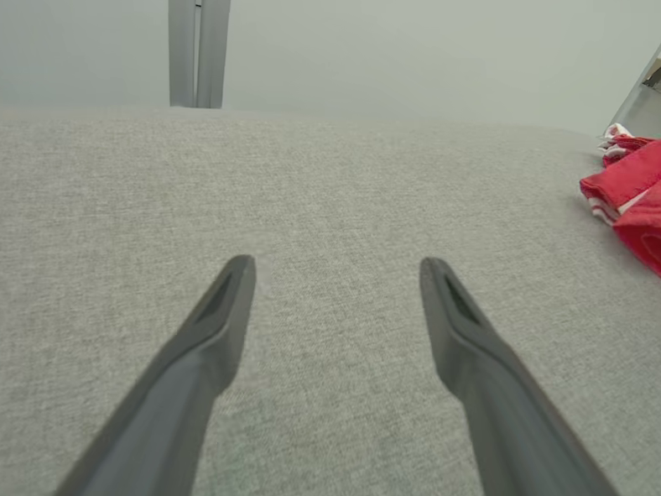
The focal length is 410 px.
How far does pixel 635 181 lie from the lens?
29.3 centimetres

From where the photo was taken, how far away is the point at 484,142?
398mm

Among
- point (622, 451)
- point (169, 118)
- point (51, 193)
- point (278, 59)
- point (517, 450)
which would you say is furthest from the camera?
point (278, 59)

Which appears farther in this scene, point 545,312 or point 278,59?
point 278,59

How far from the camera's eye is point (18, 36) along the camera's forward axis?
46.7cm

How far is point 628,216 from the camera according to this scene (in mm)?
269

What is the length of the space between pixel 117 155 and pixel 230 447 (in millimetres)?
181

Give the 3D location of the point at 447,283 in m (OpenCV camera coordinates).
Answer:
(0.027, 0.008, 0.094)

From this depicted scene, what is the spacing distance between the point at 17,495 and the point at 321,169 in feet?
0.713

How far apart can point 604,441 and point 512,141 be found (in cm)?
33.6

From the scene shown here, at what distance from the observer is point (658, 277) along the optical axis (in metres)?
0.268

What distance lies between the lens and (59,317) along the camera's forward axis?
5.60 inches

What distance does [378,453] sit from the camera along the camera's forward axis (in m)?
0.134

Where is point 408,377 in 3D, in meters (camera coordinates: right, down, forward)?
(0.031, 0.050, 0.159)

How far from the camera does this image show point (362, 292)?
0.611 feet

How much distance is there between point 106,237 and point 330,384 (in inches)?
4.56

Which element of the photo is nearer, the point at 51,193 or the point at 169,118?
the point at 51,193

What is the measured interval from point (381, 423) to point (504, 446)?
0.086 metres

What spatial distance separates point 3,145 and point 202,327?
8.57 inches

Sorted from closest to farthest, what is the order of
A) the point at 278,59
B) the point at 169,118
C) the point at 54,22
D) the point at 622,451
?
the point at 622,451, the point at 169,118, the point at 54,22, the point at 278,59

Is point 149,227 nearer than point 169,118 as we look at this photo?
Yes

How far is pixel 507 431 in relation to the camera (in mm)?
63

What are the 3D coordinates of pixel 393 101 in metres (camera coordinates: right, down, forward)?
(0.116, -0.266, 0.737)
